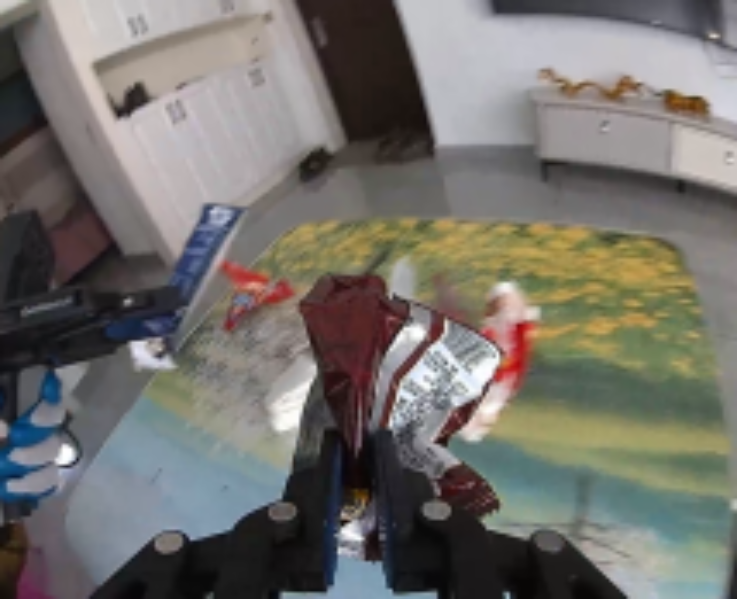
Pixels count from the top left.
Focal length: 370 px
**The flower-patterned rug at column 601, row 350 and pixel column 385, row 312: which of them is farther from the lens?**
the flower-patterned rug at column 601, row 350

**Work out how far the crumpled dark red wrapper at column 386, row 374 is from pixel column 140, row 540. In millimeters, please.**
301 millimeters

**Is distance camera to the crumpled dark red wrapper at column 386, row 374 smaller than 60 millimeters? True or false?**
false

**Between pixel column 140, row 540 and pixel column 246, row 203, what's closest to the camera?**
pixel column 140, row 540

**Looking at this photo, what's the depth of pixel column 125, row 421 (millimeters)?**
356 millimeters

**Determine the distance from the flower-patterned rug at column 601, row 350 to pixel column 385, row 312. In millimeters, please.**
236 millimeters

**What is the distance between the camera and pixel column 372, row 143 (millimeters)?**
2633 millimeters

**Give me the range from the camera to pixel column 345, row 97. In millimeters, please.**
2606 millimeters

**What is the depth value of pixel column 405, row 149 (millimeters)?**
2081 millimeters

